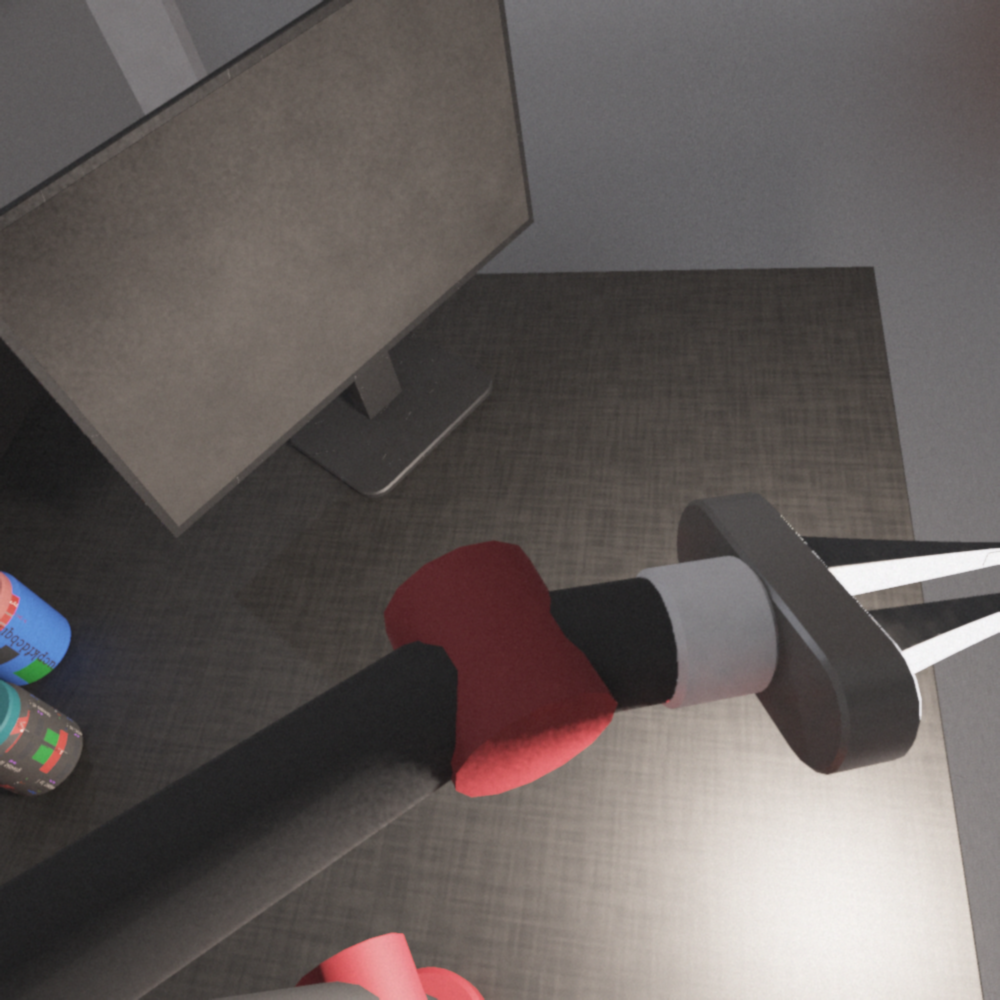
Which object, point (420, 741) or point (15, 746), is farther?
point (15, 746)

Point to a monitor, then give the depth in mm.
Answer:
[277,254], 776 mm

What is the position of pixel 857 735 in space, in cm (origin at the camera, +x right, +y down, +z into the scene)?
(13.3, 8.8, 31.3)

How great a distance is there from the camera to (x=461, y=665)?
31.9cm

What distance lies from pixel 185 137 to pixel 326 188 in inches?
6.02

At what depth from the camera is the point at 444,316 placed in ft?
3.65

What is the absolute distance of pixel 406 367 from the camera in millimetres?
1054

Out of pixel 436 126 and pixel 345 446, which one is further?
pixel 345 446

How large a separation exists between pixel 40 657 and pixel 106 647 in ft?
0.20

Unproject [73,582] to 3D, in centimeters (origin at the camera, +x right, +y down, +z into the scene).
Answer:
(-48.5, 9.4, 95.1)

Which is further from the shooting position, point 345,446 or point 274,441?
point 345,446

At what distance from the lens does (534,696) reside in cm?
30.5

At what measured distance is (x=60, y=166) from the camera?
2745 mm

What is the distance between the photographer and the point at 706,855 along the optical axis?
69.3 centimetres

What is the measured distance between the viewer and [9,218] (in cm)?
58.7

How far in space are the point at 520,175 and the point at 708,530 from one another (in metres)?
0.71

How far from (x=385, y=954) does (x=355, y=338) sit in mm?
612

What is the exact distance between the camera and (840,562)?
15.57 inches
